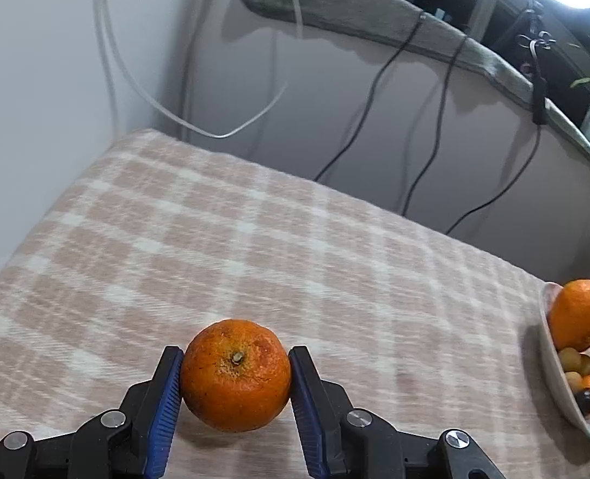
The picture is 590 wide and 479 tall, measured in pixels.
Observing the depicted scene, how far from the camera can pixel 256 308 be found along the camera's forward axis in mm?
170

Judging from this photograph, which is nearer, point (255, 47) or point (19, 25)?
point (19, 25)

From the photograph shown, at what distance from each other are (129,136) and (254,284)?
0.175 m

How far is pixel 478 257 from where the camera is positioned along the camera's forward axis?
1.004 feet

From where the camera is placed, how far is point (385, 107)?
407mm

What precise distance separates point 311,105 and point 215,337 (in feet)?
1.231

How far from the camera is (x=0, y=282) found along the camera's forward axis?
0.119m

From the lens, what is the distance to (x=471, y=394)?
6.98 inches

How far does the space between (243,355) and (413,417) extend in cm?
11.4

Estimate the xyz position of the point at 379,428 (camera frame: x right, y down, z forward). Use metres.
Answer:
(0.023, 0.047, 0.074)

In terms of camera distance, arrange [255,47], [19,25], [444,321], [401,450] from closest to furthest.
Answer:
[401,450] → [19,25] → [444,321] → [255,47]

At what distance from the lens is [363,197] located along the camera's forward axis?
50.1 cm

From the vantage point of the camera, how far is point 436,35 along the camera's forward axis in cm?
33.0

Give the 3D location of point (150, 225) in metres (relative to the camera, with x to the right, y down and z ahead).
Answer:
(-0.085, -0.009, 0.186)

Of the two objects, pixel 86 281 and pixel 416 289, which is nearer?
pixel 86 281

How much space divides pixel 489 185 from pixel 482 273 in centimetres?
25.0

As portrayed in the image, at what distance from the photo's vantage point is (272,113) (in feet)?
1.379

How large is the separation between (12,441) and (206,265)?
13.7 cm

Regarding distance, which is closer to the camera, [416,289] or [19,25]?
[19,25]

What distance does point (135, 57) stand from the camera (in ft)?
0.743

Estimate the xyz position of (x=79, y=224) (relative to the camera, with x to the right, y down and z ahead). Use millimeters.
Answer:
(-123, -11, 164)

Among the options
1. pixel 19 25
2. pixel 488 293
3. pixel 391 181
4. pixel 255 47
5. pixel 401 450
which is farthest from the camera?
pixel 391 181

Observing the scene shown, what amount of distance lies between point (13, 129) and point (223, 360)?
14.4 centimetres
